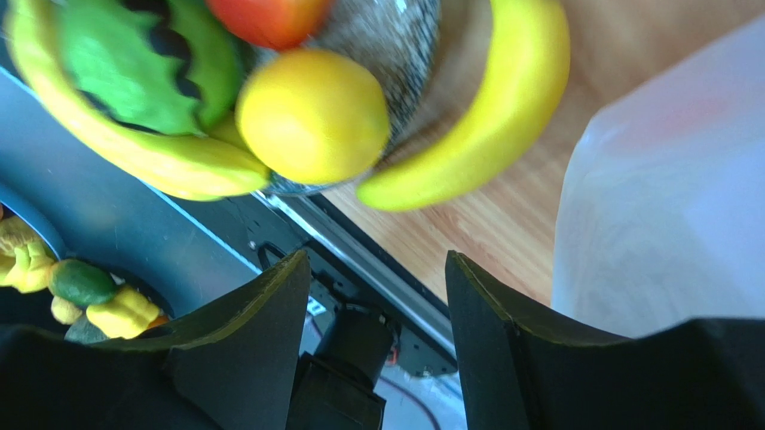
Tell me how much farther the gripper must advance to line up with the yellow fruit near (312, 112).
5.6 cm
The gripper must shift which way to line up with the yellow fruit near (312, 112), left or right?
Left
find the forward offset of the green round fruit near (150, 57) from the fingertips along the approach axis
7.9 cm
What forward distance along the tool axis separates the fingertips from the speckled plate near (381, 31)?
10.5 cm
